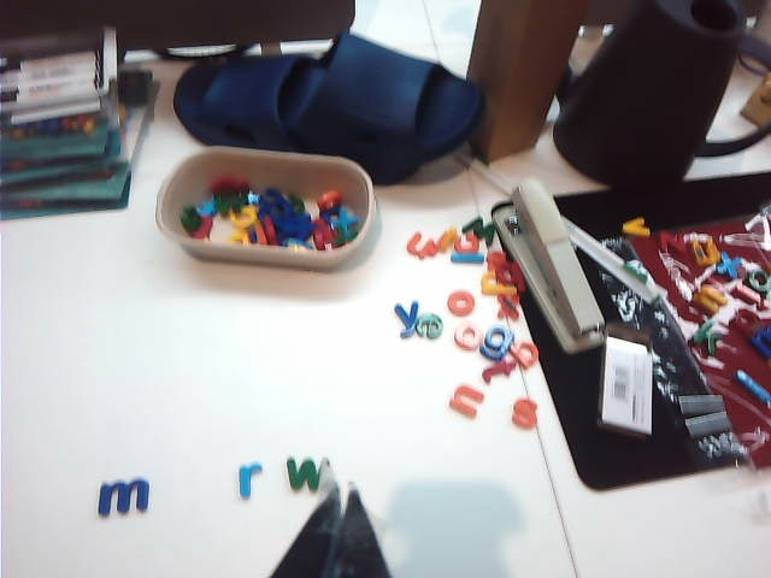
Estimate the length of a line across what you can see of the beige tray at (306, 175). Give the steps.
Physical span ~ 11.0 cm
Opposite edges: (261, 263), (270, 152)
Apparent span = sqrt((270 - 261)**2 + (263 - 152)**2) = 111 px
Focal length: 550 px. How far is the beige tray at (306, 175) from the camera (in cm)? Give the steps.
Distance = focal length * physical span / apparent span = 550 * 11.0 / 111 = 54.5 cm
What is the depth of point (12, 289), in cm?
49.1
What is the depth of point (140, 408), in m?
0.439
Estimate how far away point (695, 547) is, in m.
0.398
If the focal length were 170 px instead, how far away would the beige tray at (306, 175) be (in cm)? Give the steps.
Distance = focal length * physical span / apparent span = 170 * 11.0 / 111 = 16.8 cm
